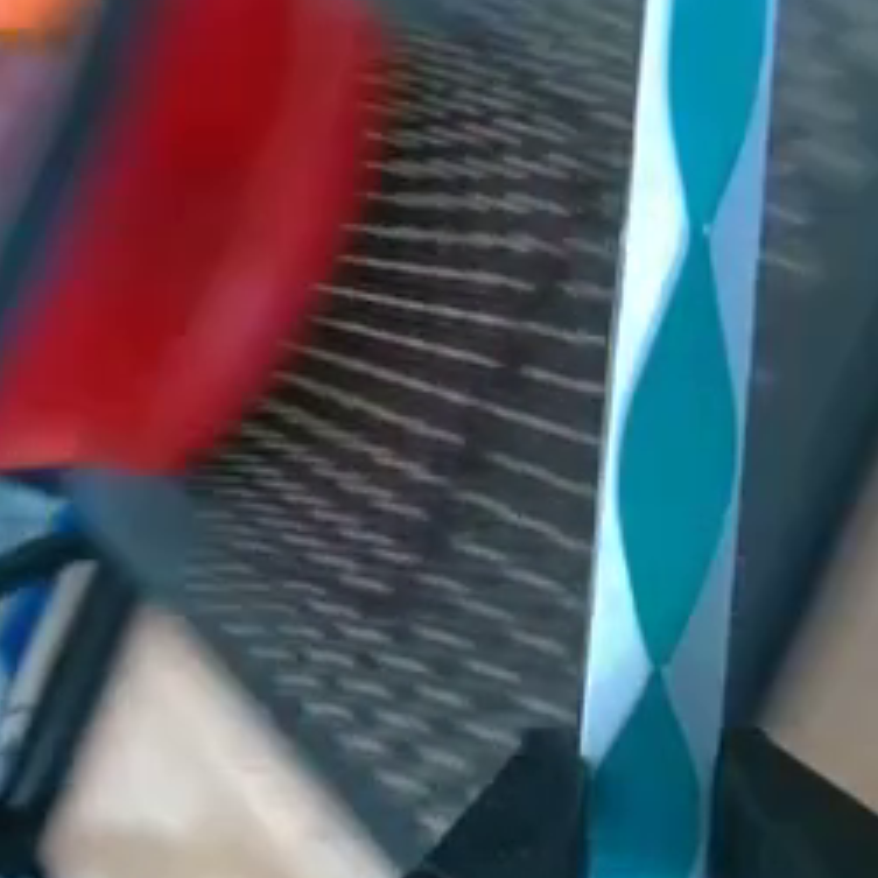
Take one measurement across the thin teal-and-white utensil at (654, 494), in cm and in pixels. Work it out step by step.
Real size ≈ 1.1 cm
Endpoints: (603, 491), (735, 501)
Apparent size = √((735 − 603)² + (501 − 491)²) = 132 px
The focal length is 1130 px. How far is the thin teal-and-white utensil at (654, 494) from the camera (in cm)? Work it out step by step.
Distance = focal length × real size / apparent size = 1130 × 1.1 / 132 = 9.4 cm
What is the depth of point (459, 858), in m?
0.075
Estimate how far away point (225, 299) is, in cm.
24.8
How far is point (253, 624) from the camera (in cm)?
24.3
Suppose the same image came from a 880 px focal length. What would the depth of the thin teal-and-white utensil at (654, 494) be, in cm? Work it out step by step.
Distance = focal length × real size / apparent size = 880 × 1.1 / 132 = 7.3 cm
